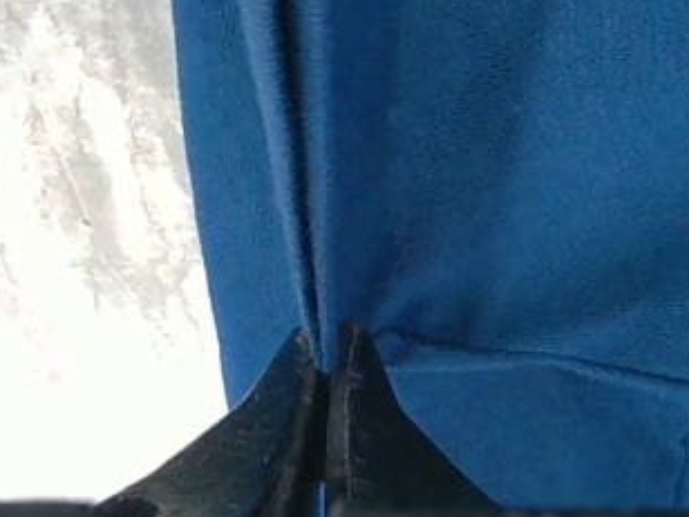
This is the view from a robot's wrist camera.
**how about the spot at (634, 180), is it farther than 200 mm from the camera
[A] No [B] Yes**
A

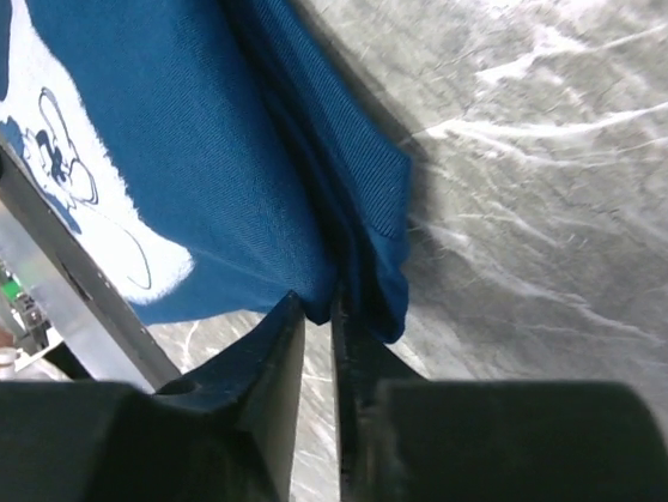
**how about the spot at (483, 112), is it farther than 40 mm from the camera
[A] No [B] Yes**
B

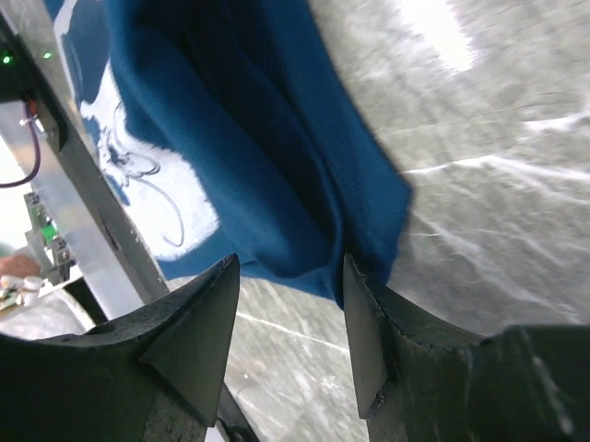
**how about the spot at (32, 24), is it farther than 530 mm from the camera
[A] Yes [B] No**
B

